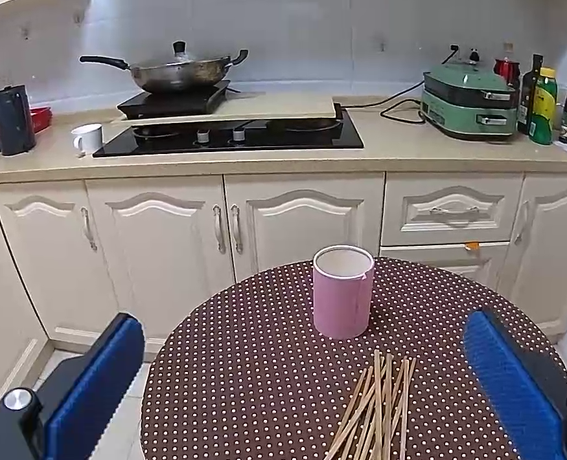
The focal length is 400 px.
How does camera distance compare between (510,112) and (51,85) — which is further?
(51,85)

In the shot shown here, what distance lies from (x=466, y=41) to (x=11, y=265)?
178.7 cm

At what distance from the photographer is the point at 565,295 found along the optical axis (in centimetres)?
111.8

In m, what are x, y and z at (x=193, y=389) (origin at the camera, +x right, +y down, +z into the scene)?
(-0.111, 0.196, 0.454)

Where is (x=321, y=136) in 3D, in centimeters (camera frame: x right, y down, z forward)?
(10.4, -25.7, 107.3)

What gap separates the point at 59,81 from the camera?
1.378 metres

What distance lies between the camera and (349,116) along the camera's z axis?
1.264 m

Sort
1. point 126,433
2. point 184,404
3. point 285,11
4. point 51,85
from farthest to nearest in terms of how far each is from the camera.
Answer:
point 51,85
point 285,11
point 126,433
point 184,404

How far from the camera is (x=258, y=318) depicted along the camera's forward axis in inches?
22.56

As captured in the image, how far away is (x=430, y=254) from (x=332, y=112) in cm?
46.6

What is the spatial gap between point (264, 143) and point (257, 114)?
0.080 meters

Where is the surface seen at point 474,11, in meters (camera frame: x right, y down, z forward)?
(0.693, -0.791, 1.178)

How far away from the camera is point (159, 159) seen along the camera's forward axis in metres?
0.960

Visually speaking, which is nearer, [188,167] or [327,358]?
[327,358]

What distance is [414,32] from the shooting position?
4.084 ft

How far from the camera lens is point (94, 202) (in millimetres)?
1006

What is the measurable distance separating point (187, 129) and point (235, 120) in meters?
0.157

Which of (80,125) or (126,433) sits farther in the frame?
(80,125)

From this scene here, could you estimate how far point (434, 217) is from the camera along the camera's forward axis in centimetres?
98.7

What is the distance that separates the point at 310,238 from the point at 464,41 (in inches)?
37.05

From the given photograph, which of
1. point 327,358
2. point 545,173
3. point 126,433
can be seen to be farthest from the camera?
point 126,433

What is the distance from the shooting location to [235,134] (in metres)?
1.001

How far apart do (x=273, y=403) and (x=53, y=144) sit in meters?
1.143
